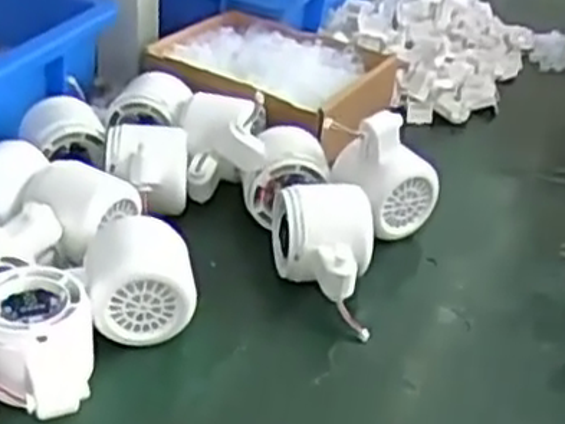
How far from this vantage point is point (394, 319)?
1.757 feet

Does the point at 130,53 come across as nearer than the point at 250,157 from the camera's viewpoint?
No

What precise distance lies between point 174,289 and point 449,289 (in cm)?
18.2

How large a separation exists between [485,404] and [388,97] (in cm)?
36.9

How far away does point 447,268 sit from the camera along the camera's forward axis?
59.4 cm

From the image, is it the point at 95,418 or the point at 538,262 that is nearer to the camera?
the point at 95,418

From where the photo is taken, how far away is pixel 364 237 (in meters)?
0.542

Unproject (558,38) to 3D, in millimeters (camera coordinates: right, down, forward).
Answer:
(291, -182, 975)

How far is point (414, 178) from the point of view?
588 millimetres

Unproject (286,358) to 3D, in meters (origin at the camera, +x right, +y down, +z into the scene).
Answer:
(0.002, 0.082, 0.503)

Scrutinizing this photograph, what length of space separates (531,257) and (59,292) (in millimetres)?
323

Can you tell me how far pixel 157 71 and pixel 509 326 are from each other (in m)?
0.331

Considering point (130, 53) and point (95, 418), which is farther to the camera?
point (130, 53)

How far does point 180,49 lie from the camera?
2.440 feet

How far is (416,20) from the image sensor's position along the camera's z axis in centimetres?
93.2

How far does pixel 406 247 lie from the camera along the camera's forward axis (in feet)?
2.003

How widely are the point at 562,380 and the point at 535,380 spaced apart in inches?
0.59

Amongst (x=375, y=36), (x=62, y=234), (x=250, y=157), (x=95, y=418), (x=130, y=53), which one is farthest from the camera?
(x=375, y=36)

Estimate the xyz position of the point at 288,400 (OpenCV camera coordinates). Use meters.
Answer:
(0.003, 0.100, 0.476)

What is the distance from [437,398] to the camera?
483mm

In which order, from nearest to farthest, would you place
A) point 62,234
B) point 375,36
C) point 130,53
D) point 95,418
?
point 95,418 < point 62,234 < point 130,53 < point 375,36

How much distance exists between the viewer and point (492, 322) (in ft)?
1.779

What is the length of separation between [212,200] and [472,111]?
0.277 m
